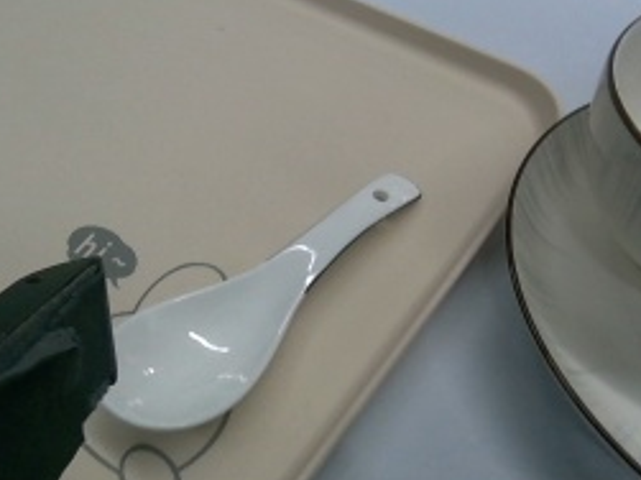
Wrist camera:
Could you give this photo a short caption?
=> White spoon on a beige tray
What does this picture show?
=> A white spoon lies on a beige tray with a grey line drawing, with a dark gripper tip at the left and a cup on a dark-rimmed saucer at the right.
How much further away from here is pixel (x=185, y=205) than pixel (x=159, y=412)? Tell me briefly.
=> It's 2.5 inches deeper.
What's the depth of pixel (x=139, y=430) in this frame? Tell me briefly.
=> I'd say 6.7 inches.
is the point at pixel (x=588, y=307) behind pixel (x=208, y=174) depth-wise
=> Nope.
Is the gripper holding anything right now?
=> No object can be seen held in the dark gripper, though its tip overlaps the edge of the white spoon in view.
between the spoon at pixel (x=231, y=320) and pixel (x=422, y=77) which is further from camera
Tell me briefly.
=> Pixel (x=422, y=77) is the farther one.
